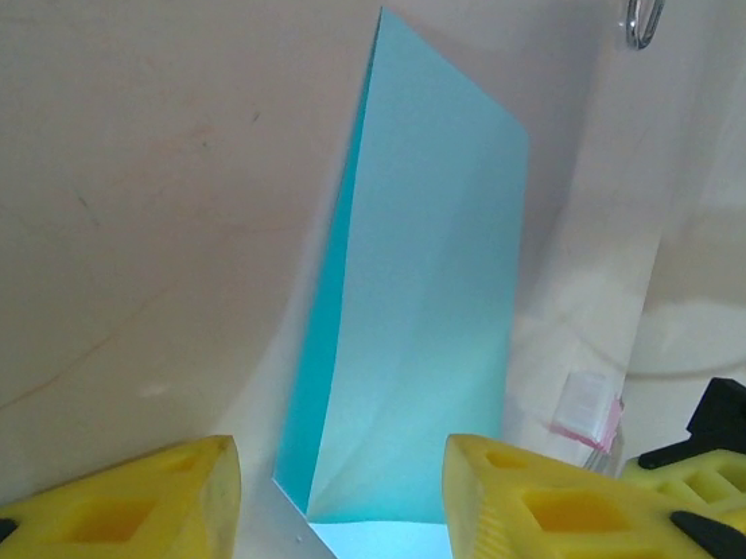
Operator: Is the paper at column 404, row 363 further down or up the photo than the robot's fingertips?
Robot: The paper at column 404, row 363 is further up in the photo.
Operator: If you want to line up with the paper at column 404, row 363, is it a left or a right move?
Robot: Going by the photo, right.
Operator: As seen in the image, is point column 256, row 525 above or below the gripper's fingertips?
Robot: Point column 256, row 525 appears below the gripper's fingertips in the image.
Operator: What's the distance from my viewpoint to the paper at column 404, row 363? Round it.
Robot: About 6 inches.
